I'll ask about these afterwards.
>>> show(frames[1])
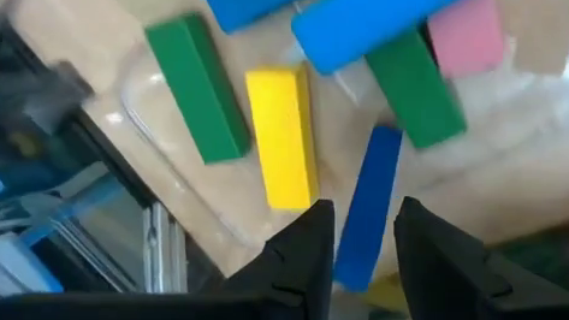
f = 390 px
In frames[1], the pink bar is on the right.
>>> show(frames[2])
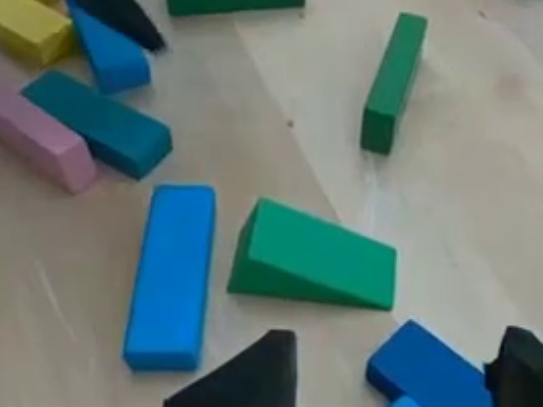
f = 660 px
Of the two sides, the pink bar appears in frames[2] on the left.
